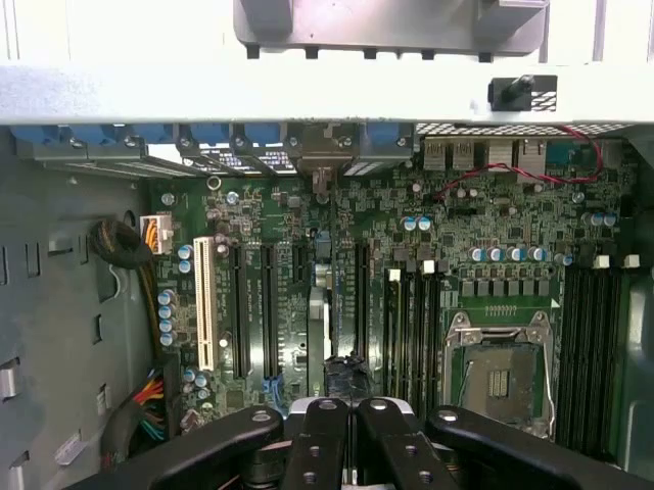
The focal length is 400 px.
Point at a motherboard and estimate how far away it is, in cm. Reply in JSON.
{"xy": [427, 286], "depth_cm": 26.8}
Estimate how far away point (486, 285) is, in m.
0.265
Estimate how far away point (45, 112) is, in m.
0.109
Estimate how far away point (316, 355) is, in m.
0.201
